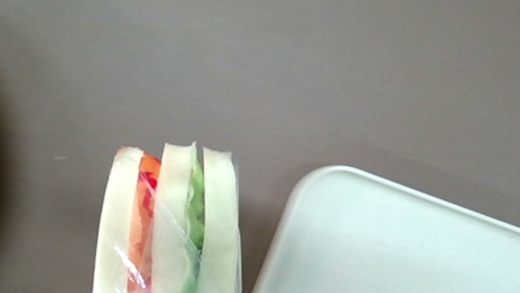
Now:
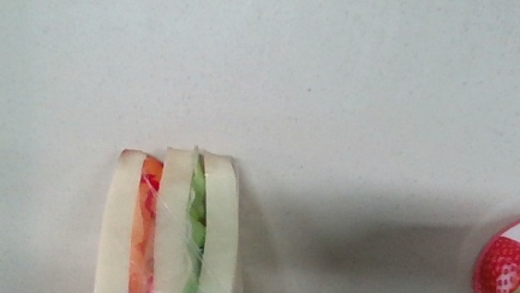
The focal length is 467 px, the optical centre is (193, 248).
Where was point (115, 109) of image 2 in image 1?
[368, 282]
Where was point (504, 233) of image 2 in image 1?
out of view
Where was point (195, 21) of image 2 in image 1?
[425, 251]
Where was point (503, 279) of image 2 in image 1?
out of view
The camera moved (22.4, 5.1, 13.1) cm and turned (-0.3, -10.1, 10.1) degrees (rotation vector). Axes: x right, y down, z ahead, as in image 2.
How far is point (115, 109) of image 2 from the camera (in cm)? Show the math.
In image 1: (368, 282)
Lens distortion: small
Without the rotation = (368, 282) rotated by (0.3, 10.1, -10.1) degrees = (473, 241)
Parallax in x = 473 - 115 = 358 px
Pixels from centre = 473 - 193 = 280 px
Depth = (focal length * move right - pixels from centre * move ahead) / parallax = (467 * 22.4 - 280 * 13.1) / 358 = (10460.8 - 3668) / 358 = 6792.8 / 358 = 19.0 cm
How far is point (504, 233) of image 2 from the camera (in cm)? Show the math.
In image 1: out of view, so can't triangulate
Depth: about 16.9 cm
